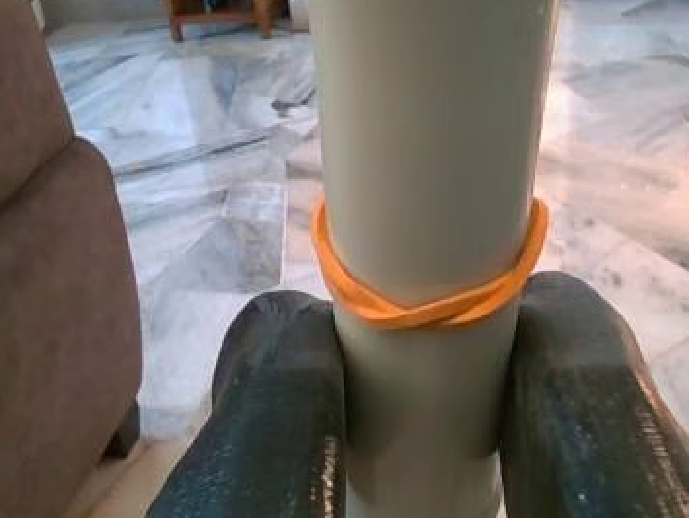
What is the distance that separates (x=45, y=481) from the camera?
85.0 centimetres

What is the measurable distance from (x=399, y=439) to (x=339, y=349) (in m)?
0.01

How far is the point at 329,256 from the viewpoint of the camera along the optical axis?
79mm

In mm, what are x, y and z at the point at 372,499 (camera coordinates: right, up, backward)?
(3, -30, -98)

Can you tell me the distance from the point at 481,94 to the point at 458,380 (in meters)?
0.03

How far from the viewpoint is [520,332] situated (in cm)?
8.8

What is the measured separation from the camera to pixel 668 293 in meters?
1.26

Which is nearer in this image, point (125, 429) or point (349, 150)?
point (349, 150)

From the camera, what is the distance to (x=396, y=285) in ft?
0.24

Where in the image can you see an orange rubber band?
(419, 312)

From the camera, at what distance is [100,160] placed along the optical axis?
88.7 cm

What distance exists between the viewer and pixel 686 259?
132.7 cm

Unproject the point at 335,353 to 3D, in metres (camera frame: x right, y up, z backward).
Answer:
(-0.001, -0.010, -0.084)

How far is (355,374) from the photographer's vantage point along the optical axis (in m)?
0.09

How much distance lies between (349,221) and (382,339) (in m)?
0.01

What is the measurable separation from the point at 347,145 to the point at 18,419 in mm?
816

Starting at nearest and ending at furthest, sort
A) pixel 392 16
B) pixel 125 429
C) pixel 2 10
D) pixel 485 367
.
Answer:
pixel 392 16, pixel 485 367, pixel 2 10, pixel 125 429

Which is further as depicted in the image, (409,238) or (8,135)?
(8,135)
